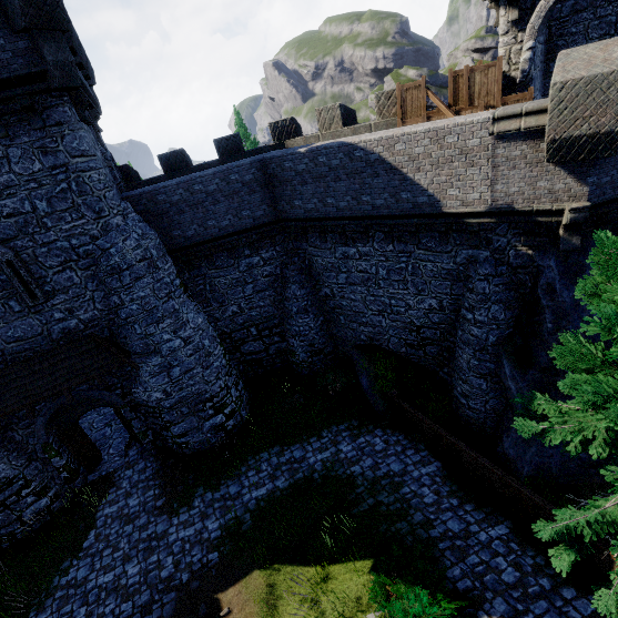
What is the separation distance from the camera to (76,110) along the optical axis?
444 inches

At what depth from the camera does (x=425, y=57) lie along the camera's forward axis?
3093 inches

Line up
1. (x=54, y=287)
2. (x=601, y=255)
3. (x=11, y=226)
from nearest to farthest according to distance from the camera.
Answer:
(x=601, y=255) < (x=11, y=226) < (x=54, y=287)

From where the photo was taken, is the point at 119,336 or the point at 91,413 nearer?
the point at 119,336

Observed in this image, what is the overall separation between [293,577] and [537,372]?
9.85 m

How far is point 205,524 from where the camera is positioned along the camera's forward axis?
12683 millimetres

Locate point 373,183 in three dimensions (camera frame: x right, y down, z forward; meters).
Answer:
(2.19, -4.30, 12.14)

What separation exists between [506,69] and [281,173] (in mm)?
8591

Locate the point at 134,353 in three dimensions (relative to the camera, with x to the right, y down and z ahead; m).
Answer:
(-6.88, 1.74, 13.89)

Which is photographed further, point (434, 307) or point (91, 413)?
point (91, 413)

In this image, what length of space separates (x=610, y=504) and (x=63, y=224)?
52.6ft

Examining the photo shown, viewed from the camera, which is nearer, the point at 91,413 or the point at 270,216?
the point at 270,216

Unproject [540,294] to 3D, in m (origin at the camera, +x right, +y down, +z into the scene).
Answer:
(7.05, -0.45, 10.93)

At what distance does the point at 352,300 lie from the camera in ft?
53.3

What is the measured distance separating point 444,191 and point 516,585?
34.1 feet

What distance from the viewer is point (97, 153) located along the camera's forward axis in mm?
12096

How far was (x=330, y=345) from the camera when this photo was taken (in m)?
18.0

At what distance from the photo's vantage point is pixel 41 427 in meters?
13.7

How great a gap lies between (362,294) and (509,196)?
7004 millimetres

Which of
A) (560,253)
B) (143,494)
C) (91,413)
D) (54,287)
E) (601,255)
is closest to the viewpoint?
(601,255)

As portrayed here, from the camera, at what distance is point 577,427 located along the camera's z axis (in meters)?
7.30

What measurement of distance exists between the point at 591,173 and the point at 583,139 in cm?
122

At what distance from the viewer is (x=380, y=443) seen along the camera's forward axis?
1395 cm
